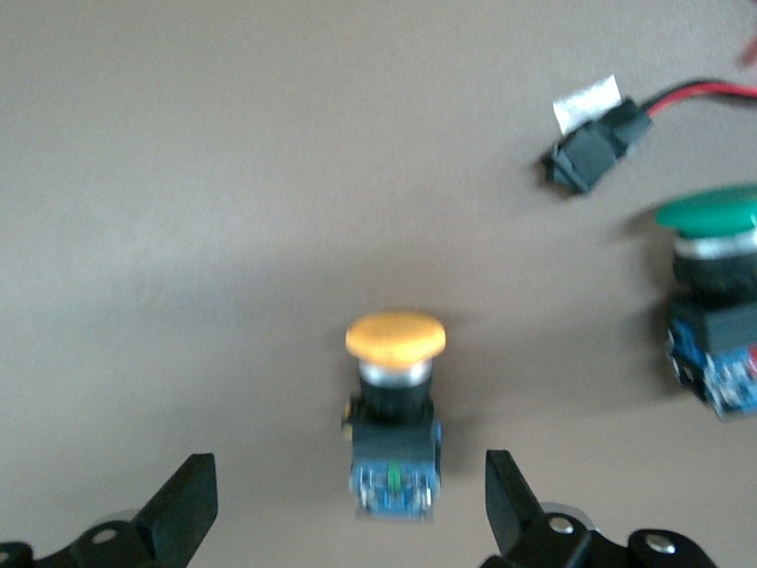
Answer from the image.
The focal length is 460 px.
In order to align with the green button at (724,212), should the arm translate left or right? right
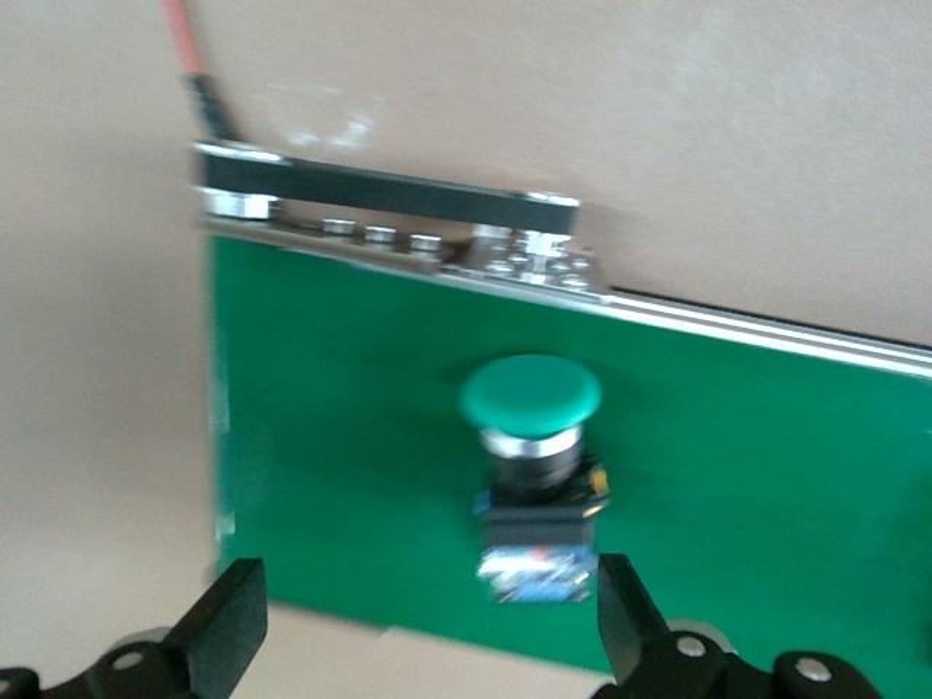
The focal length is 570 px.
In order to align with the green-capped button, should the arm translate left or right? right
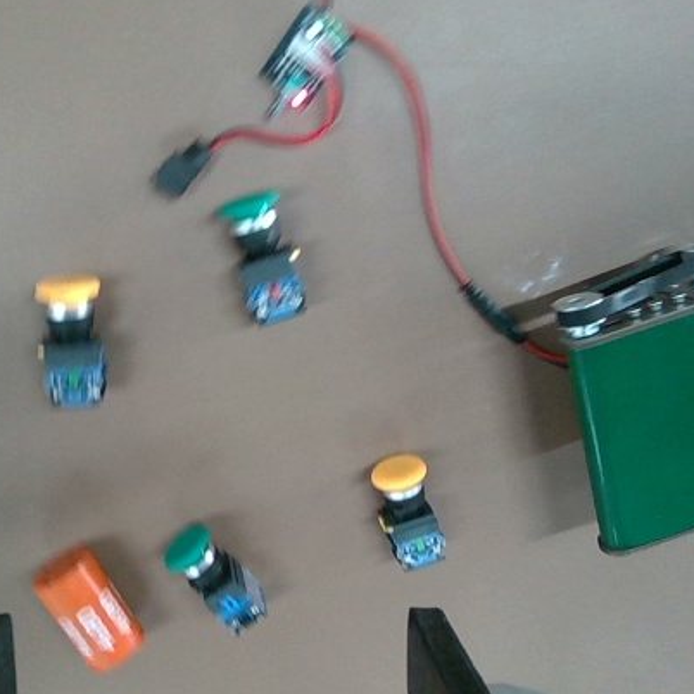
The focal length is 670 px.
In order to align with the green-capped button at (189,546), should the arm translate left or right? left
